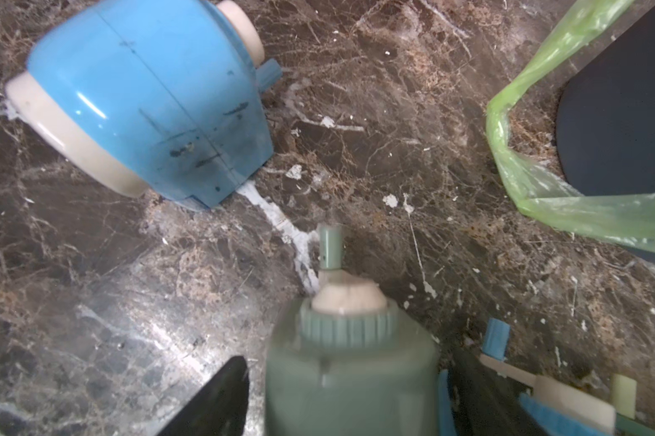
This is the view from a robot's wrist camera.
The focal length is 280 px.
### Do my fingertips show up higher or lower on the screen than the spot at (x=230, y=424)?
Higher

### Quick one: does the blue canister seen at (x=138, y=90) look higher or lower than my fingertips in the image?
Higher

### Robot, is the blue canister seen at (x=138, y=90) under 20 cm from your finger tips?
Yes

